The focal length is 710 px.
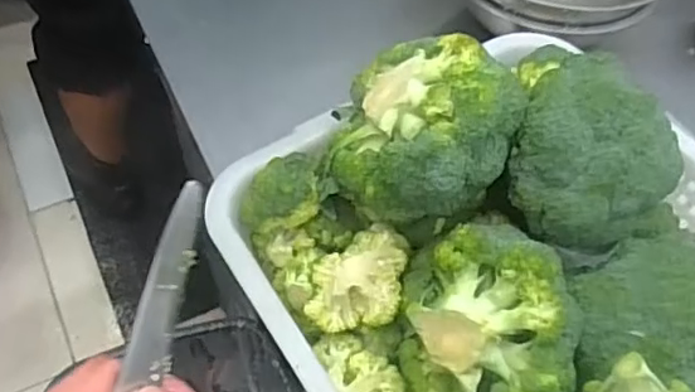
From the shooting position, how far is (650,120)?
15.76 inches

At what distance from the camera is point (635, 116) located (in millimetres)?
394

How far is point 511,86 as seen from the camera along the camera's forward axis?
384 mm

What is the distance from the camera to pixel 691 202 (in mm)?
477

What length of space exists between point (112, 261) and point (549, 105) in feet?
4.146

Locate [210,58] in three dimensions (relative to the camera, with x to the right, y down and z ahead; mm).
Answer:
(-133, -134, 694)

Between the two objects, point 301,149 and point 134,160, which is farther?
point 134,160

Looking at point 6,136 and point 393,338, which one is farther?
point 6,136

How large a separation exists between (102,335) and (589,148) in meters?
1.228

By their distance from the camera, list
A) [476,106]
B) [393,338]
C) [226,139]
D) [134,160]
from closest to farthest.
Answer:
[476,106] → [393,338] → [226,139] → [134,160]

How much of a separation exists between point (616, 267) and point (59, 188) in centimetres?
140.2

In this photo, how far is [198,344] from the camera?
1.004 metres

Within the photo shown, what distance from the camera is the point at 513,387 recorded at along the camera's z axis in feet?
1.235

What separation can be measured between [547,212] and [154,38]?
1.488 ft

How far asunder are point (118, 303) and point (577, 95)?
1260mm

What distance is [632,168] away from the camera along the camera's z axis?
0.388 metres

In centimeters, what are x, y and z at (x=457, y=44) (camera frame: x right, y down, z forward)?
(6.1, -8.4, 39.5)

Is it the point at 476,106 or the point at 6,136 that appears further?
the point at 6,136

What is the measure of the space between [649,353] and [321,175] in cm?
20.7

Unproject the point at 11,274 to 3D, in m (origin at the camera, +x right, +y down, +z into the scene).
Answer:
(-0.692, 0.161, 1.468)

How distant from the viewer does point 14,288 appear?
1.462 meters

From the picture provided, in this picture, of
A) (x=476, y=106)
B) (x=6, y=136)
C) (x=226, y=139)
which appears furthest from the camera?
(x=6, y=136)

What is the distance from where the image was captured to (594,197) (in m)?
0.396
